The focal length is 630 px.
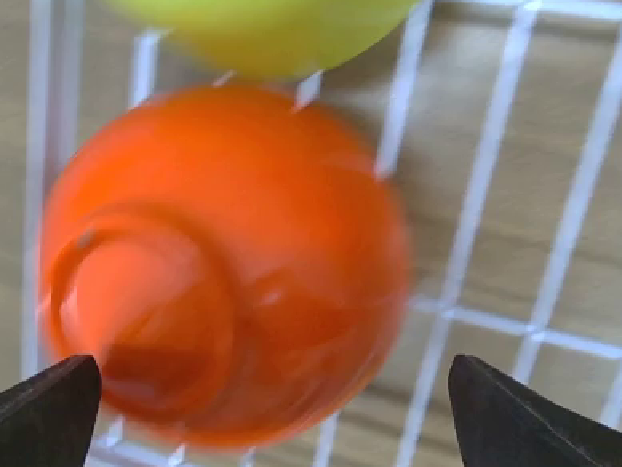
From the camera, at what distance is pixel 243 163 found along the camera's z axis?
5.93 inches

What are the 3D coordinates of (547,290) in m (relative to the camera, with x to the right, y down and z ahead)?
(0.082, 0.020, 0.218)

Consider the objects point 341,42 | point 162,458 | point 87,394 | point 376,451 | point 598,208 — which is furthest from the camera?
point 162,458

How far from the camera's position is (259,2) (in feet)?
0.462

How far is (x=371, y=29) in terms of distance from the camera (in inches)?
6.49

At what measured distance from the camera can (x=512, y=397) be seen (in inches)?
4.38

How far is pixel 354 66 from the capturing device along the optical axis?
0.222 m

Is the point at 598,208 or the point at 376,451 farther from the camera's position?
the point at 376,451

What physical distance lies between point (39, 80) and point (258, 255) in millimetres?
169

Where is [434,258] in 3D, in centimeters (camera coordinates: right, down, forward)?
(4.4, 0.9, 22.7)

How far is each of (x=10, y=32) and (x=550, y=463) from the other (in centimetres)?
25.9

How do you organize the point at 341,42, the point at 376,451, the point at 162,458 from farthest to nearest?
the point at 162,458 > the point at 376,451 > the point at 341,42

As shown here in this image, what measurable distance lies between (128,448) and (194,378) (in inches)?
6.76

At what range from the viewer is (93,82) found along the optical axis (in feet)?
0.829

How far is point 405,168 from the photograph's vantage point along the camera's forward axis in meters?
0.224

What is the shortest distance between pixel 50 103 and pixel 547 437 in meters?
0.237

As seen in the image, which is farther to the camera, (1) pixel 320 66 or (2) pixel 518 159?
(2) pixel 518 159

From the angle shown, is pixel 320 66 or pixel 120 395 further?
pixel 320 66

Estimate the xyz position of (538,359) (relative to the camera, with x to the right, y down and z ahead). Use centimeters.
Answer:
(8.2, 4.5, 22.3)

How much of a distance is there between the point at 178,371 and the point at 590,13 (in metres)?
0.162

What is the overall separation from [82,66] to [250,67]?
111 mm

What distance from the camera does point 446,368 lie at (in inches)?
9.18

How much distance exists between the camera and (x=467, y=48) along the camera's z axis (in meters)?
0.210
